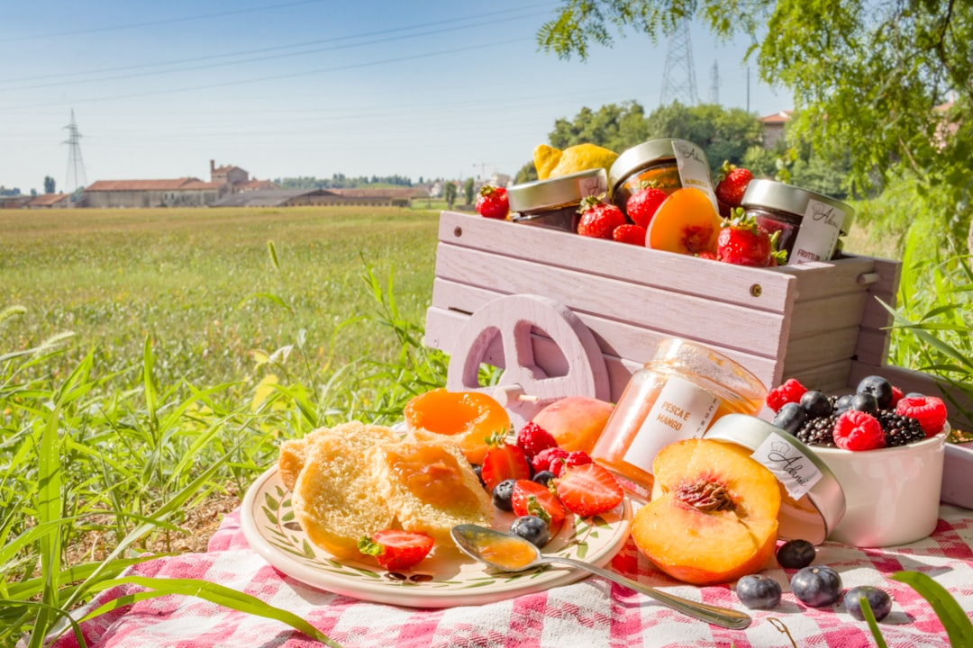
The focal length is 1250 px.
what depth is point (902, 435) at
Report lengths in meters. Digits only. 0.650
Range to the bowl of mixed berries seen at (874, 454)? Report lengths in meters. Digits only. 0.638
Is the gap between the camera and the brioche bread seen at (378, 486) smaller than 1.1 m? Yes
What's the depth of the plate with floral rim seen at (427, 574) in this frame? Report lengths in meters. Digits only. 0.615
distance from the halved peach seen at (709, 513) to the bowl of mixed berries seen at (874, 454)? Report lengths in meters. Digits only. 0.092
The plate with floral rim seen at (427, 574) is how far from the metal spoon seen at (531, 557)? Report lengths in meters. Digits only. 0.052
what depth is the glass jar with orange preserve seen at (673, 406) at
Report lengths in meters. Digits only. 0.686
